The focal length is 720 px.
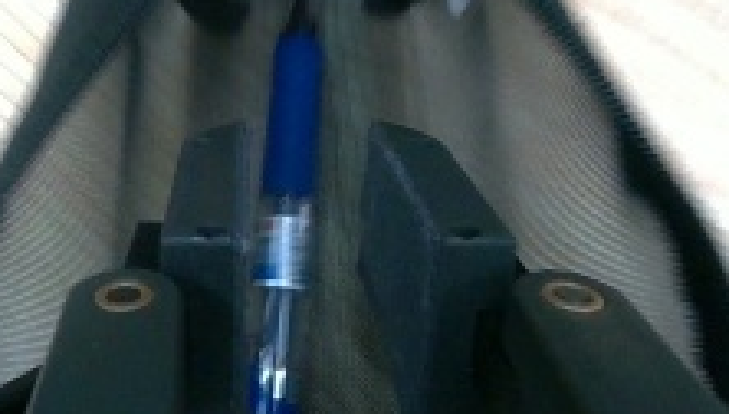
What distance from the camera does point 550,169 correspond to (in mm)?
176

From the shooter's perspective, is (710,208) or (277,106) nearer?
(277,106)

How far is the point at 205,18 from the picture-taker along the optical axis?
6.59 inches

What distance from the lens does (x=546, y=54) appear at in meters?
0.18

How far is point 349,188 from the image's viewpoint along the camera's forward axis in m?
0.17

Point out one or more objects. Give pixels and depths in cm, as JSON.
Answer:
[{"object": "pouch", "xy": [83, 169], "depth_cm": 15.8}, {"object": "blue pen", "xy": [290, 106], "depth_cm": 15.9}]

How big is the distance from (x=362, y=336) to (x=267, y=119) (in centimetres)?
5.4

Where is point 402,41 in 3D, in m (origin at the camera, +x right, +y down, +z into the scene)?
(0.009, -0.041, 0.179)

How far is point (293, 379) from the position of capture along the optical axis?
0.452ft

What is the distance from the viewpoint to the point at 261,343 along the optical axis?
0.443 feet

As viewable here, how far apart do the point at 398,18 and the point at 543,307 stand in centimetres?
12.2

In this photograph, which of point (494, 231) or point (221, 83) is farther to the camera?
point (221, 83)

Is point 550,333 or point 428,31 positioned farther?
point 428,31

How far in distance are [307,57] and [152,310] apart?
0.351ft

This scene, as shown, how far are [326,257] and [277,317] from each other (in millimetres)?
25

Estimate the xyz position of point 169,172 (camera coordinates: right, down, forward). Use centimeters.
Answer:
(-4.5, -0.8, 16.1)

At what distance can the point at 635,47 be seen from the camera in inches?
7.40

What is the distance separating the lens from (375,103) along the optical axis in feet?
0.57
